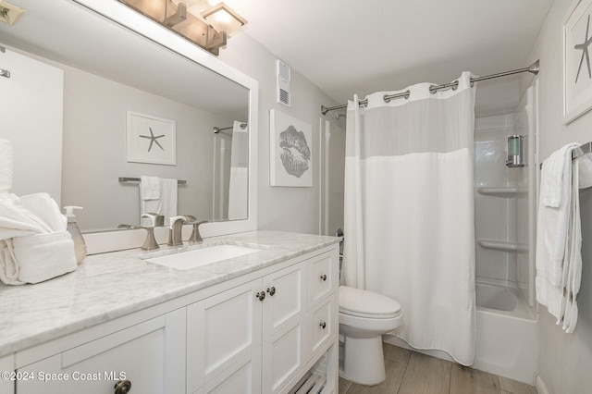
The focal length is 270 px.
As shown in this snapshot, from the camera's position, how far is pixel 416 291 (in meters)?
2.01

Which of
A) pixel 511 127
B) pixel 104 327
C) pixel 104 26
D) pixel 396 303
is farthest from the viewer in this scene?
pixel 511 127

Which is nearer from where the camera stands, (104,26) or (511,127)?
(104,26)

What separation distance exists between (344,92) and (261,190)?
144 cm

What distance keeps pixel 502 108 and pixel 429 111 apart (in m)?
1.25

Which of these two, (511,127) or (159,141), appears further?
(511,127)

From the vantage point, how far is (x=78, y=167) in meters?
1.00

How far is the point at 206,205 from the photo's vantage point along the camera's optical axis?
1.47m

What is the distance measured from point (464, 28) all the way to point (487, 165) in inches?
62.7

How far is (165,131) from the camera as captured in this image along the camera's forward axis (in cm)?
127

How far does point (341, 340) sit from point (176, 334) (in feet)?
5.11

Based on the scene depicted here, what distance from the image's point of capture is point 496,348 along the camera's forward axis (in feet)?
6.01

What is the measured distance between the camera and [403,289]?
2078 millimetres

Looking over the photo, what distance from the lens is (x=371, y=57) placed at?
2002 millimetres

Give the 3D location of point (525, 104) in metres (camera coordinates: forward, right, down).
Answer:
(2.06, 1.73, -0.70)

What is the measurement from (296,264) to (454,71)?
210 cm

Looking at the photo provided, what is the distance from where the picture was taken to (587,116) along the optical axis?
106 centimetres

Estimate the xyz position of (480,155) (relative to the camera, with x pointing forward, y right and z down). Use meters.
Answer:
(2.79, 1.88, -0.42)

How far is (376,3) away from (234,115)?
0.98 metres

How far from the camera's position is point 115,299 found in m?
0.61

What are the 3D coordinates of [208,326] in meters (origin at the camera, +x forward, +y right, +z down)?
(0.78, -0.25, 0.37)

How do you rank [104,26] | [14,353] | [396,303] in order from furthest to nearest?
1. [396,303]
2. [104,26]
3. [14,353]

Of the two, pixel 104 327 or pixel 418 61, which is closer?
pixel 104 327
